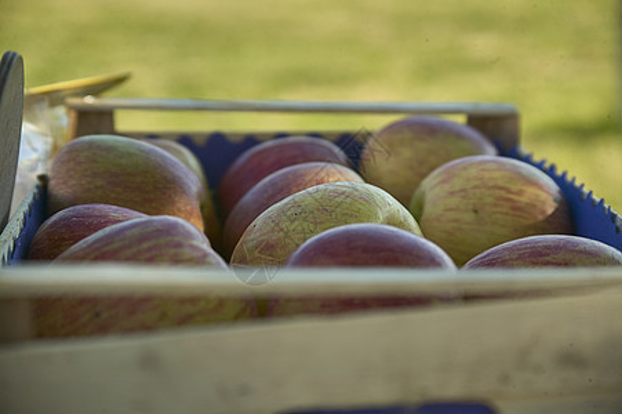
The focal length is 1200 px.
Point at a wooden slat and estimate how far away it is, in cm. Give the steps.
Pixel: (286, 105)
Opposite edges: (66, 101), (513, 109)
Size in the image = √((513 - 66)² + (109 - 101)²) = 447 px
True size ≈ 30.0 cm
Distance = focal length · true size / size in the image = 1200 · 30.0 / 447 = 80.5 cm
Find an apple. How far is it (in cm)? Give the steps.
Pixel: (139, 307)
Opposite edges: (35, 304), (228, 268)
Size in the image = √((228 - 35)² + (304 - 268)²) = 196 px
True size ≈ 7.5 cm
Distance = focal length · true size / size in the image = 1200 · 7.5 / 196 = 45.9 cm
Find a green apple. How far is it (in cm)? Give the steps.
Pixel: (316, 220)
Opposite edges: (236, 244), (392, 196)
Size in the image = √((392 - 236)² + (244 - 196)²) = 163 px
True size ≈ 7.3 cm
Distance = focal length · true size / size in the image = 1200 · 7.3 / 163 = 53.7 cm
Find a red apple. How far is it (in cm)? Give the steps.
Pixel: (146, 244)
Opposite edges: (53, 261), (208, 243)
Size in the image = √((208 - 53)² + (261 - 243)²) = 156 px
True size ≈ 6.2 cm
Distance = focal length · true size / size in the image = 1200 · 6.2 / 156 = 47.7 cm
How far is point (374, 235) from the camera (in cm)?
47.0
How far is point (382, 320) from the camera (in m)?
0.39
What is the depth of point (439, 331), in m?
0.40
